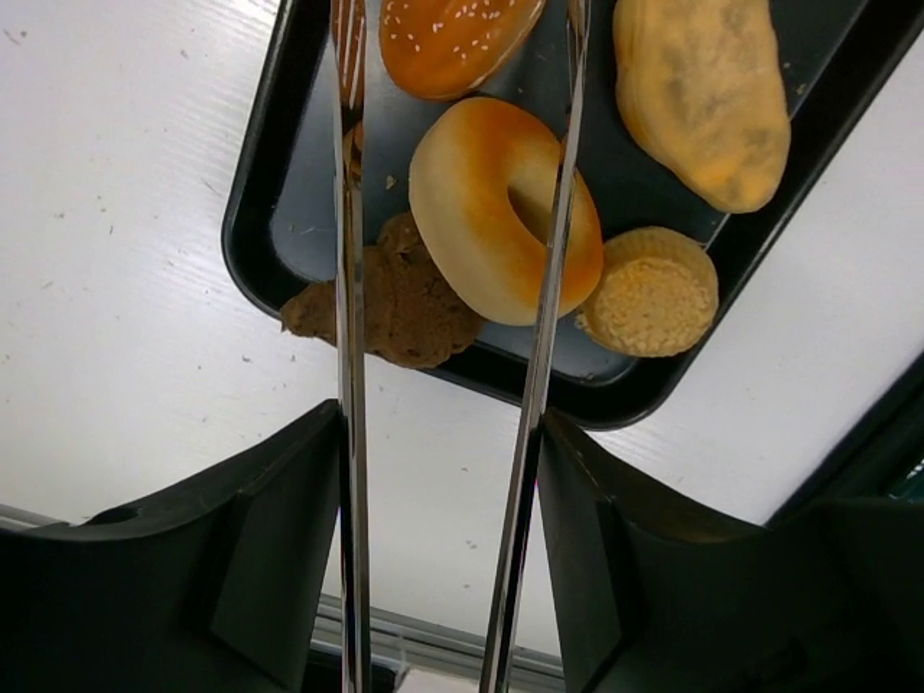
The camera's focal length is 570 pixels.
**Question:** If the hand sits mid-frame, which side of it, right or left, has less room to spare because of the tray at column 842, row 46?
**Answer:** right

**Question:** If the tray at column 842, row 46 were pushed a little toward the right edge of the frame, would it get farther from the centre?
**Answer:** yes

